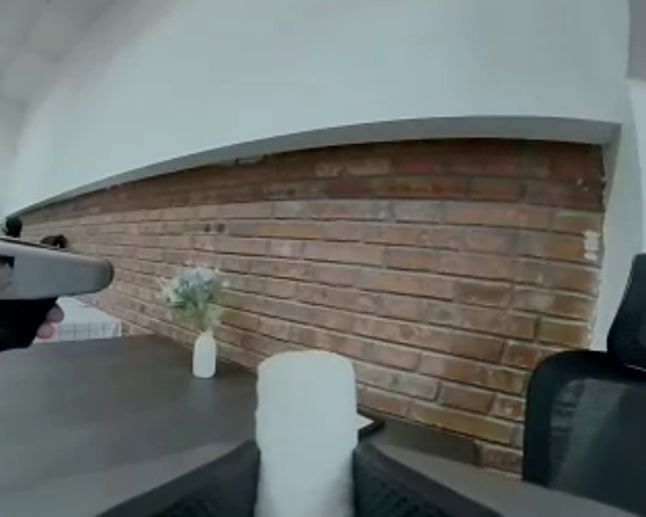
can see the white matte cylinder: Yep
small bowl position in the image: Not in view
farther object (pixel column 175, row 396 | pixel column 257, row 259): Pixel column 257, row 259
